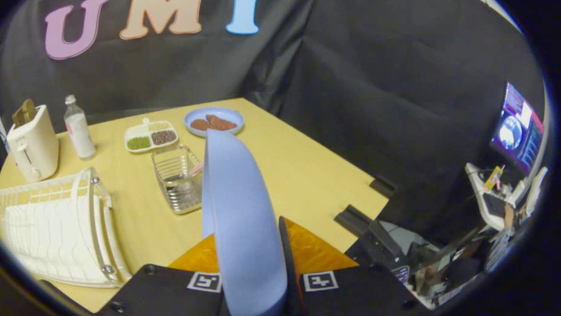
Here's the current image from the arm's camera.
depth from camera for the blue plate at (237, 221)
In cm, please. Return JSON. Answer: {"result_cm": 8.3}
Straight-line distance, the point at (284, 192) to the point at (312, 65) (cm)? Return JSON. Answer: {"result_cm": 90.6}
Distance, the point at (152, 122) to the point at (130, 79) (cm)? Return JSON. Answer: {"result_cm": 29.2}
